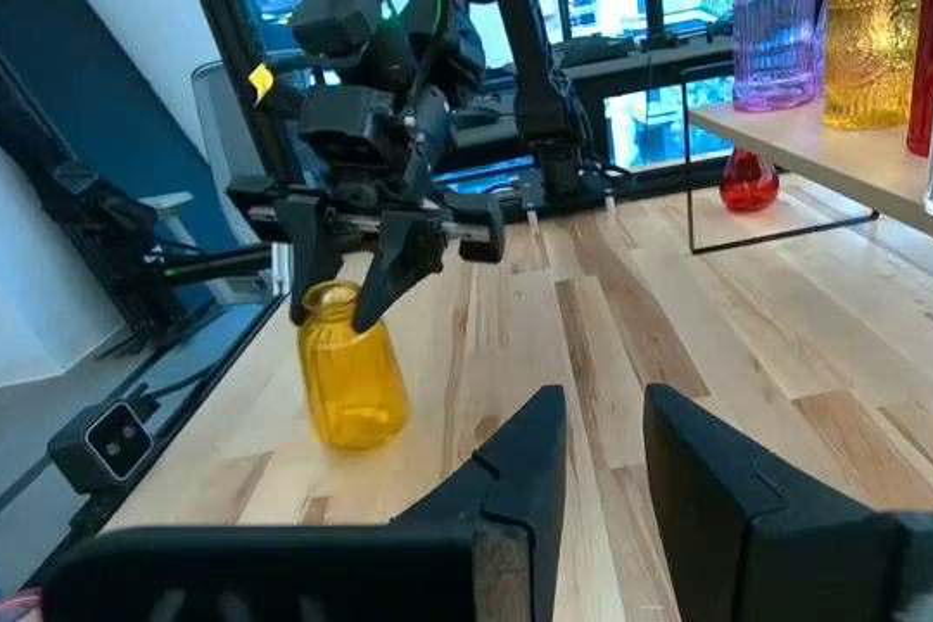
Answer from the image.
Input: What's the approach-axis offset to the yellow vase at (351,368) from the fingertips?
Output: 21.5 centimeters
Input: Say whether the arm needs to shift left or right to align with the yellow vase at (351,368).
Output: left
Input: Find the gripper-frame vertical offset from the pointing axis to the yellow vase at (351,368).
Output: down: 9.8 centimeters
